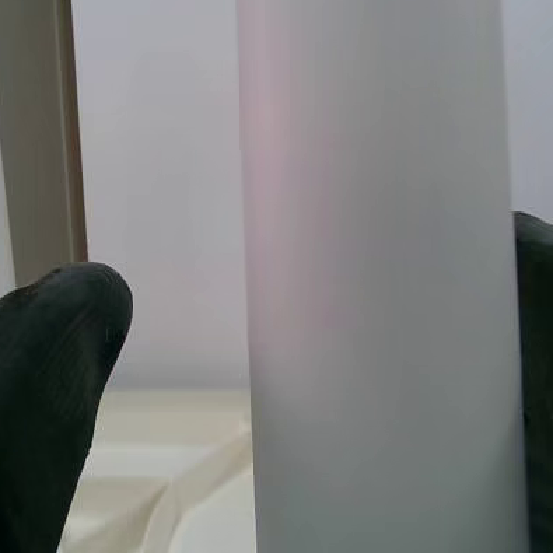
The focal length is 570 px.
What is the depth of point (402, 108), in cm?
7.1
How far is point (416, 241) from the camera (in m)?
0.07
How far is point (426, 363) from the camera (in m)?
0.07
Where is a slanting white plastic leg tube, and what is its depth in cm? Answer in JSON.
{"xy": [384, 336], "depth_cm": 7.2}
